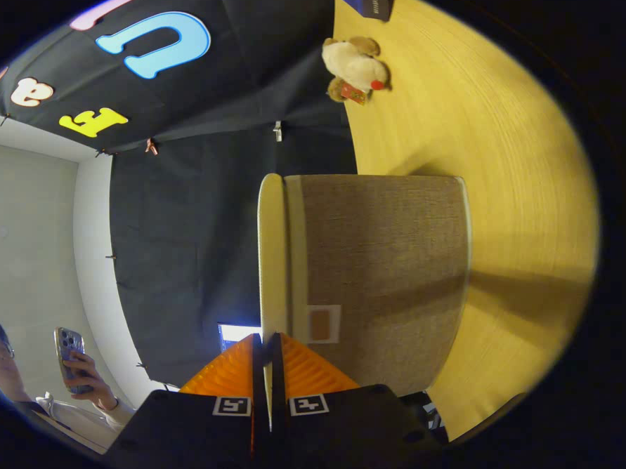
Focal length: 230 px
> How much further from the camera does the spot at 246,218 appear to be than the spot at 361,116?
0.577 m.
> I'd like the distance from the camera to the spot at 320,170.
0.980 m.
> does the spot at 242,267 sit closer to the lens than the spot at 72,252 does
Yes.
